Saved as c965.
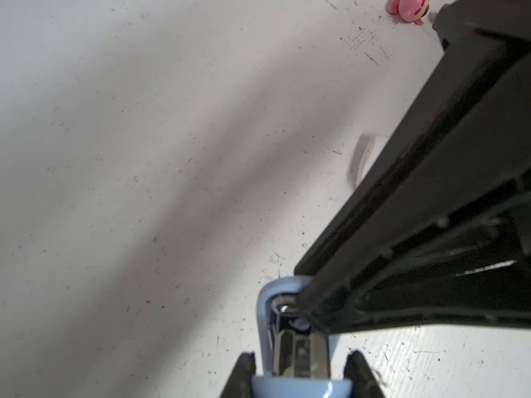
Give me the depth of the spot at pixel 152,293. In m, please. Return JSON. {"value_m": 0.235}
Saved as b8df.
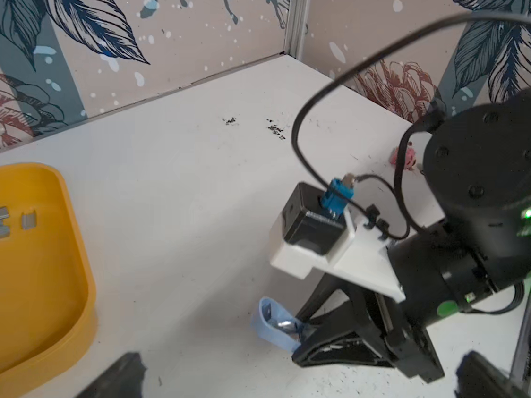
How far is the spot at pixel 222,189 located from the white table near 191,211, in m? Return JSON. {"value_m": 0.060}
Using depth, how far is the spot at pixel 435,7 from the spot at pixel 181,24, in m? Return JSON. {"value_m": 0.523}
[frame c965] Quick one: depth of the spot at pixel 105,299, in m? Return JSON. {"value_m": 0.231}
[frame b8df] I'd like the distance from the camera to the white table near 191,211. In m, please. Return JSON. {"value_m": 0.479}
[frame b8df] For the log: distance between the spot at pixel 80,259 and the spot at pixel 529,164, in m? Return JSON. {"value_m": 0.377}
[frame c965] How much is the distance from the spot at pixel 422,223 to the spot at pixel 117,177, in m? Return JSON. {"value_m": 0.250}
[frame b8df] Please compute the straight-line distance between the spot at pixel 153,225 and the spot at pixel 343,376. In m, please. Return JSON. {"value_m": 0.298}
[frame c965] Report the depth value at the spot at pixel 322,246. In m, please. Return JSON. {"value_m": 0.092}
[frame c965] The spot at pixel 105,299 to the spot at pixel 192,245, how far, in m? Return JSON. {"value_m": 0.064}
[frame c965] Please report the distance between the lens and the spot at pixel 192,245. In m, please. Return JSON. {"value_m": 0.249}
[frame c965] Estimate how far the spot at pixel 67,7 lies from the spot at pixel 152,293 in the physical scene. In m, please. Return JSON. {"value_m": 0.274}
